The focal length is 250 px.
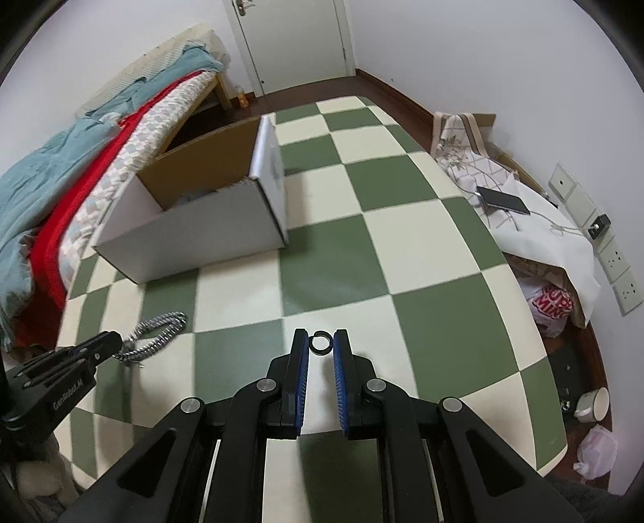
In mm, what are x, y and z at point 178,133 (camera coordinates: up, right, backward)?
(1246, -1268, -1691)

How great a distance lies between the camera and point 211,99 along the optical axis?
1.697m

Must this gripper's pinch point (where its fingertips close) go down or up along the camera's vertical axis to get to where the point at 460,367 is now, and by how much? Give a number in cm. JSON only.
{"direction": "down", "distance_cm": 2.2}

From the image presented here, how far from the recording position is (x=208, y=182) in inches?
10.24

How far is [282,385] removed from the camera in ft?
0.269

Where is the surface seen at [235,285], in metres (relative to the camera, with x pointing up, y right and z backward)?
(-0.010, -0.069, -0.193)

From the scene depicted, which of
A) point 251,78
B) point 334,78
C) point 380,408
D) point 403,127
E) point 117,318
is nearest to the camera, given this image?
point 380,408

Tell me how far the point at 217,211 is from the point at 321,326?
4.23 inches

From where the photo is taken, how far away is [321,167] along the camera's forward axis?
25.4 centimetres

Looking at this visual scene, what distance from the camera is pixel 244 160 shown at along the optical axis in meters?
0.247

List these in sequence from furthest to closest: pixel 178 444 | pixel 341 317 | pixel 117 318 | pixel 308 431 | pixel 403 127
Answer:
pixel 403 127 > pixel 117 318 > pixel 341 317 > pixel 308 431 > pixel 178 444

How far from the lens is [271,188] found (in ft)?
0.568

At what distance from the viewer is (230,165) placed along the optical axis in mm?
249

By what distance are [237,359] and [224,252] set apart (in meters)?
0.090

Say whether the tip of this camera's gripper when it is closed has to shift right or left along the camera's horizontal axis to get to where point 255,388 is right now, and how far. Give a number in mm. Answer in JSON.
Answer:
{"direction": "left", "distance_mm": 23}

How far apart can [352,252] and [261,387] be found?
133mm

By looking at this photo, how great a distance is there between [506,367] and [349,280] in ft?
0.428

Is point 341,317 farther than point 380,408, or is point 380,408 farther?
point 341,317

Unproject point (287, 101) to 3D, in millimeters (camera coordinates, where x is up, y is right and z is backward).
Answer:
(1321, -253, -1561)

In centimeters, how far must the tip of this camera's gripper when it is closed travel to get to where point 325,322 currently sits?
3.5

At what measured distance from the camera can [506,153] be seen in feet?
1.965

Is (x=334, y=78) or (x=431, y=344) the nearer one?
(x=431, y=344)

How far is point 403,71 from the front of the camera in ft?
3.373

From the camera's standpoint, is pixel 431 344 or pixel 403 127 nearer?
pixel 431 344

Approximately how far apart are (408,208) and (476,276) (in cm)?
8.4

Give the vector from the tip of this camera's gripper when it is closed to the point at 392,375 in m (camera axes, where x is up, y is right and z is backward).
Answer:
(-0.026, 0.043, -0.009)

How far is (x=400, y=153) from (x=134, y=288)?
0.334 meters
